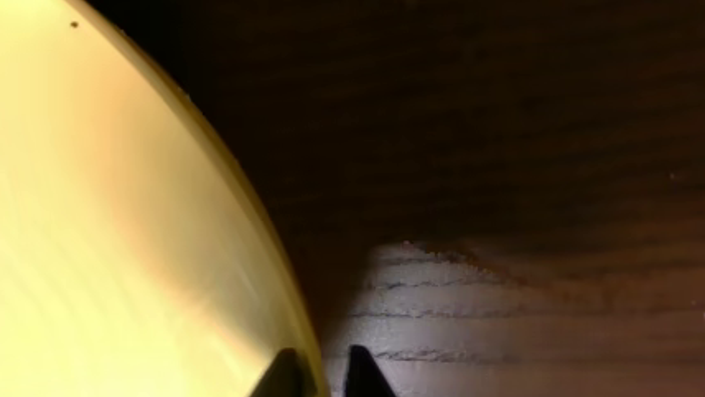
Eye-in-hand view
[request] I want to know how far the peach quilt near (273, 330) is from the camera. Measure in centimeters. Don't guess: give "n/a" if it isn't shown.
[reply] n/a
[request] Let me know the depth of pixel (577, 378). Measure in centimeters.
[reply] ~11.9 cm.
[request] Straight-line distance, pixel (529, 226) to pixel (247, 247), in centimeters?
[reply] ~5.6 cm.
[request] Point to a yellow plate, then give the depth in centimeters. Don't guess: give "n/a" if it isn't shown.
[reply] (9, 201), 9.9 cm
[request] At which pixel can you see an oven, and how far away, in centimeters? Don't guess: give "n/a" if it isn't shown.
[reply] n/a
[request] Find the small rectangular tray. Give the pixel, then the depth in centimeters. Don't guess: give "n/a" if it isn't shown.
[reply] n/a
